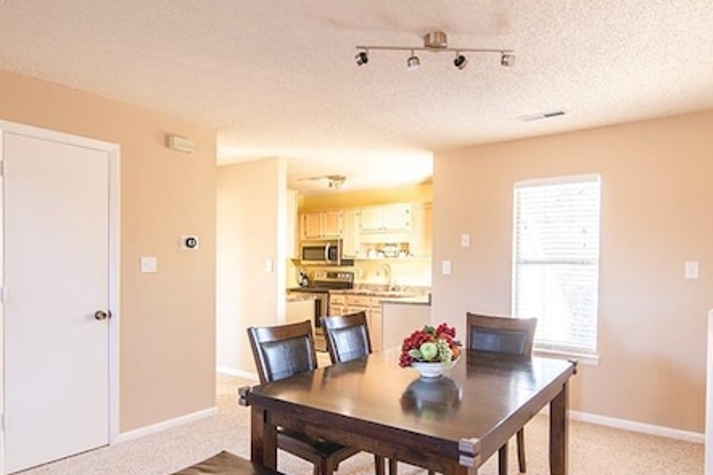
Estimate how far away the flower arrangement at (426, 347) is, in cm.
221.3
